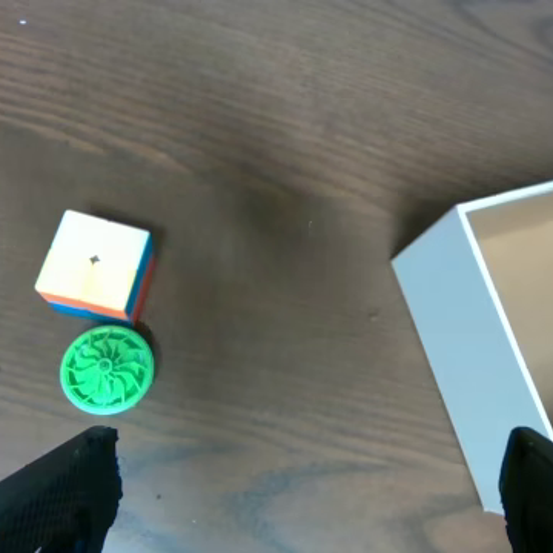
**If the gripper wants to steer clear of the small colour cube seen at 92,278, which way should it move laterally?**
right

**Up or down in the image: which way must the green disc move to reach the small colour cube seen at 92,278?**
up

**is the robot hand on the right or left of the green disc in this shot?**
right

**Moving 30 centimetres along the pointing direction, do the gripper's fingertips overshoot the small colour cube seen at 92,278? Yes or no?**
yes

